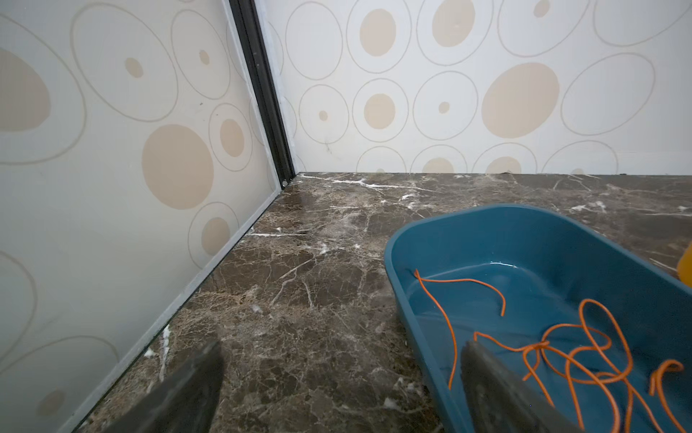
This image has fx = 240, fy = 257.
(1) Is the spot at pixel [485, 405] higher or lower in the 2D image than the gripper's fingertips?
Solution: lower
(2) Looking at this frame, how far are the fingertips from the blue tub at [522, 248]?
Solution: 223 mm
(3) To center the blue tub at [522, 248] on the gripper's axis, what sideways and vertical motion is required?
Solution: 175 mm right and 43 mm down
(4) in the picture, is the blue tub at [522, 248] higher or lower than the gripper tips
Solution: higher
